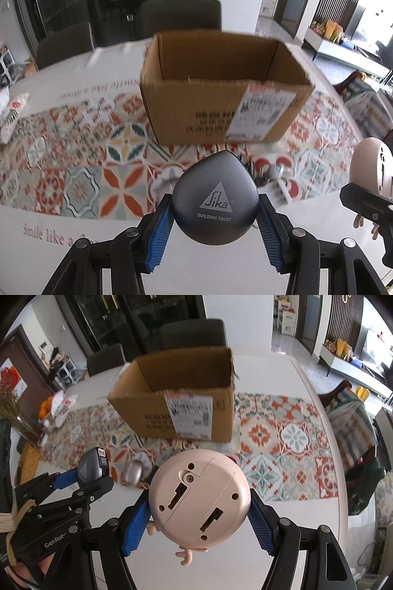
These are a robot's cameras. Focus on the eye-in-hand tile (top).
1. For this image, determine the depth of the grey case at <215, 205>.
About 3.8 inches.
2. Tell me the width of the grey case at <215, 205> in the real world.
Probably around 2.0 inches.
